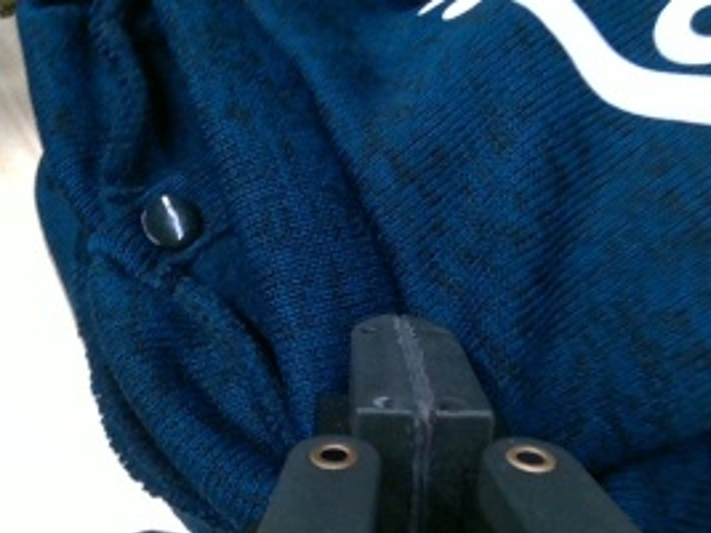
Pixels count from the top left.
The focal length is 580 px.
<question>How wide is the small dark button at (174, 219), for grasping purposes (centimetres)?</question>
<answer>It measures about 1.5 cm.</answer>
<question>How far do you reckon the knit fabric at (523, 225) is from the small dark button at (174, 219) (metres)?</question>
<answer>That's roughly 0.090 m.</answer>
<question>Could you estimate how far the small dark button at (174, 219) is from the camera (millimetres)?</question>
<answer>I'd estimate 155 mm.</answer>
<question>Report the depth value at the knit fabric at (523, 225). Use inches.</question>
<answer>Depth: 4.5 in.</answer>
